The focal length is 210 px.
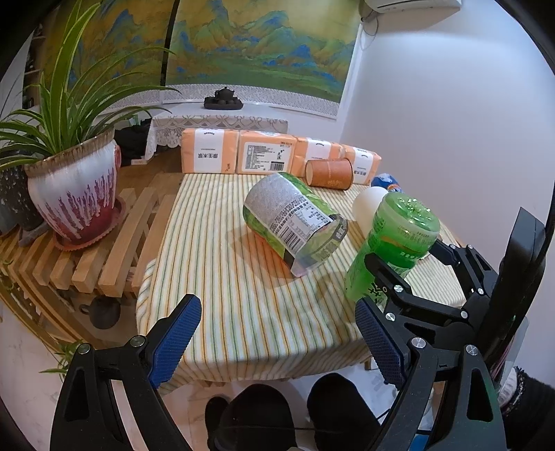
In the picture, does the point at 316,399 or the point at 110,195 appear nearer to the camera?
the point at 110,195

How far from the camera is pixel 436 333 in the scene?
10.4cm

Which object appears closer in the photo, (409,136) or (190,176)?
(190,176)

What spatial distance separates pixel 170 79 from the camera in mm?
1157

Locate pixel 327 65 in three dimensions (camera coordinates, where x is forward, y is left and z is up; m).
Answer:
(1.312, -0.404, 1.407)

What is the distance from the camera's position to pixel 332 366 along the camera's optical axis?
0.734 ft

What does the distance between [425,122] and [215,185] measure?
3.985ft

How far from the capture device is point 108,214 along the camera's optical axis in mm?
240

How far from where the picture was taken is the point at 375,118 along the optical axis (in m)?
1.293

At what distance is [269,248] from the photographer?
266 millimetres

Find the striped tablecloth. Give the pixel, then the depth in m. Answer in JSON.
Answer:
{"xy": [222, 277], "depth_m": 0.218}

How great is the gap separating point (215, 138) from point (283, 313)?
326mm

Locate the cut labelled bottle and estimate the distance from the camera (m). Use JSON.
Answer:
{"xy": [295, 222], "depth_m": 0.199}

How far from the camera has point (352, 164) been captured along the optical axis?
0.451 metres

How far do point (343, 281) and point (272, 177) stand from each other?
148 mm

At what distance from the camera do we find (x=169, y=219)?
0.274 meters

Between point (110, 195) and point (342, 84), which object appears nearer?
point (110, 195)

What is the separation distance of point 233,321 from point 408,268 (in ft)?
0.569

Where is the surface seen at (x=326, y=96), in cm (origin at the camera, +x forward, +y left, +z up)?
(151.5, -41.0, 119.3)
